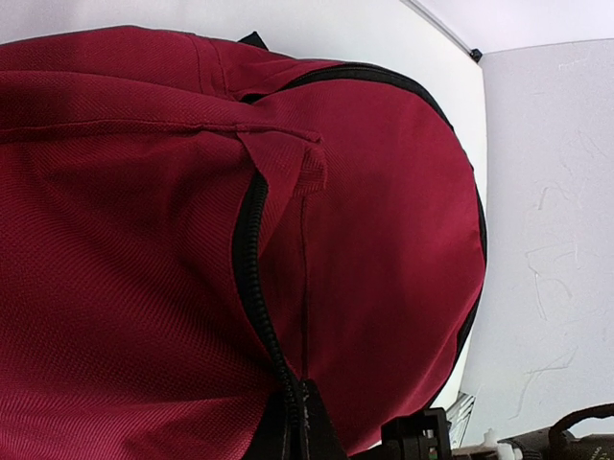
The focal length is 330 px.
### The surface at [480, 156] vs the surface at [325, 437]: how much deeper into the scene is the first? Use a full sentence.
The distance from the camera to the surface at [480, 156] exceeds that to the surface at [325, 437] by 0.467 metres.

### Camera-to-surface at [109, 387] range? Use a full sentence.
The depth at the surface at [109, 387] is 0.104 metres.

### For the log: distance between the surface at [474, 126] and the surface at [564, 239]? Use a full sentence.
The Euclidean distance from the surface at [474, 126] to the surface at [564, 239] measures 0.269 metres.

### Which is nearer in depth, the surface at [564, 239] or the surface at [341, 21]? Use a full sentence.
The surface at [564, 239] and the surface at [341, 21] differ in depth, and the closer of them is the surface at [341, 21].

### quick q: the surface at [193, 162] farther from cam than the surface at [474, 126]?
No

